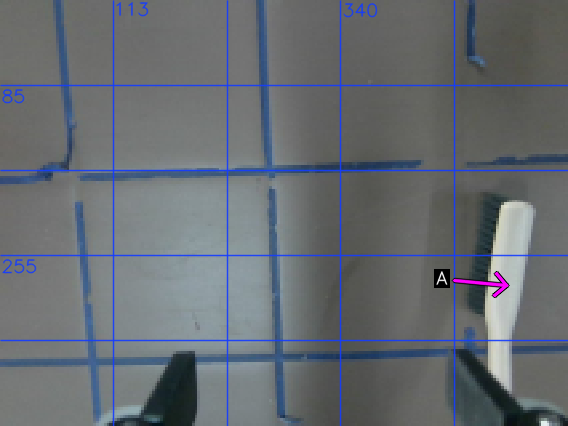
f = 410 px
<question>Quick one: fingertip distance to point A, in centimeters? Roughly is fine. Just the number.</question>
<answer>38</answer>
